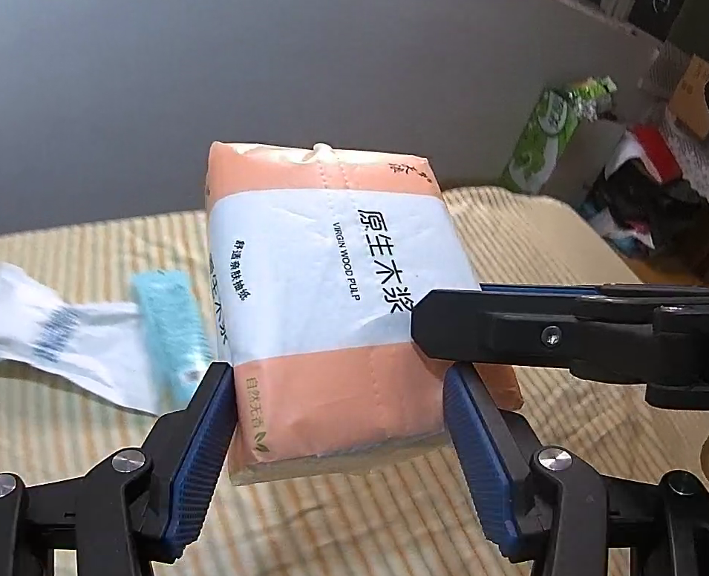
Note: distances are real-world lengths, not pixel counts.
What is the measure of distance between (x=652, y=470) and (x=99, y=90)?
0.705m

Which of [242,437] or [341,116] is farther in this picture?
[341,116]

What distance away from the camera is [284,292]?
121 millimetres

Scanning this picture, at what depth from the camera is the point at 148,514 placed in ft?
0.218

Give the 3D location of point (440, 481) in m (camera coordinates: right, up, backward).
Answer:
(0.045, -0.100, -0.219)

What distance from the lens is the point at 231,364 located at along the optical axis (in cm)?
11.4

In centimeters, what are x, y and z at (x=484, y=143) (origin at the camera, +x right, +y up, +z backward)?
(26.0, 28.4, -85.4)

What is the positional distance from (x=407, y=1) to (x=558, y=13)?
322 millimetres

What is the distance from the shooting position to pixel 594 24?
70.4 cm

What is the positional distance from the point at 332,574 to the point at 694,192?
1.137 m

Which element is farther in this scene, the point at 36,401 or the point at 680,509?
the point at 36,401

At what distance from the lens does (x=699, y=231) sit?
3.529ft

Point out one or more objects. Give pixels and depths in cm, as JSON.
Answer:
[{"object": "white plastic packet", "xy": [55, 339], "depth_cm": 20.0}, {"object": "teal cloth", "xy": [174, 332], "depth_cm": 22.5}, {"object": "black arm marked DAS", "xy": [649, 339], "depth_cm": 7.3}]

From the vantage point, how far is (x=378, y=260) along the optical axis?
0.134 metres

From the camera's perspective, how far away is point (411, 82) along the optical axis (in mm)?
682

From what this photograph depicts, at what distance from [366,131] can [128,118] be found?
1.250 feet

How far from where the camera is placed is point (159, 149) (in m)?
0.598

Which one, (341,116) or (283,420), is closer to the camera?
(283,420)
